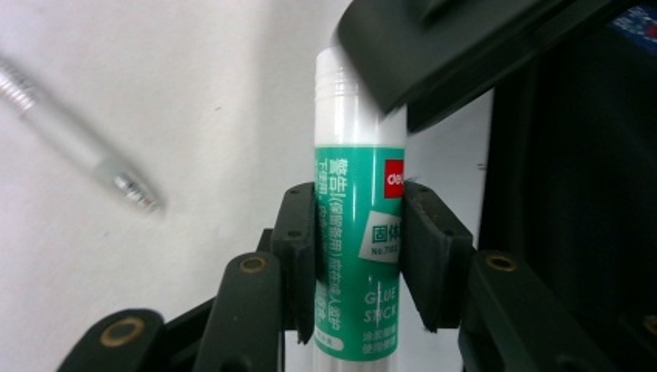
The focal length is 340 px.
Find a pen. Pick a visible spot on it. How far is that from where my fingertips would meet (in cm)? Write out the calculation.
Where the fingertips would meet: pixel (358, 205), depth: about 11.2 cm
Pen: pixel (44, 113), depth: about 11.9 cm
Forward = object depth - fingertip depth = 11.9 - 11.2 = 0.7 cm
Right of the fingertips: about -11.1 cm
Down from the fingertips: about -3.2 cm
Straight-line distance = sqrt(forward^2 + right^2 + down^2) = sqrt(0.7^2 + (-11.1)^2 + (-3.2)^2) = 11.6 cm
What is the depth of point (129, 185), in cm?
12.0
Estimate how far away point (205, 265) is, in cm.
12.5
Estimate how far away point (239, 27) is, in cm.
13.6
